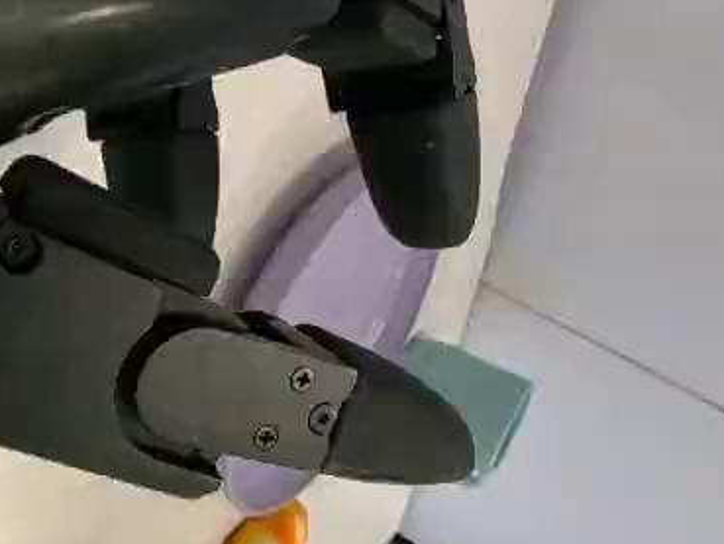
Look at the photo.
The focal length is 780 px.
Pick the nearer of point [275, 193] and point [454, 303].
point [275, 193]
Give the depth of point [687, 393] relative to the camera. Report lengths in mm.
658 mm
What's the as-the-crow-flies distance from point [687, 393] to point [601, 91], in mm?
265 mm
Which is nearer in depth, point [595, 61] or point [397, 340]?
point [397, 340]
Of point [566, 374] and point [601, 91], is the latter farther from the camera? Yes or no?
no
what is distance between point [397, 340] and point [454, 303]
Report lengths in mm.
216 mm
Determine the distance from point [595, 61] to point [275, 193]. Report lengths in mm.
368 mm
